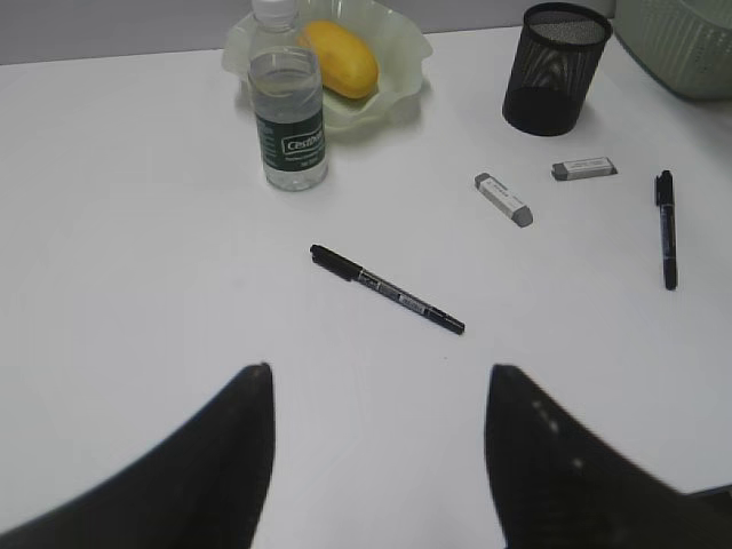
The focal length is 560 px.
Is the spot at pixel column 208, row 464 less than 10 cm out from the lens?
yes
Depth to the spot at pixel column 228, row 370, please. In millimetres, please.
396 mm
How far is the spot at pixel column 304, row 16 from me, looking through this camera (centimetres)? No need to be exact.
64 cm
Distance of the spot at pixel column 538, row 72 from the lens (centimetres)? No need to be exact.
53 cm
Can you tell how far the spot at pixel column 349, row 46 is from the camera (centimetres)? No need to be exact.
58 cm
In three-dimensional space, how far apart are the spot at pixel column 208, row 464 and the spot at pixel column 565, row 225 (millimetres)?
463 mm
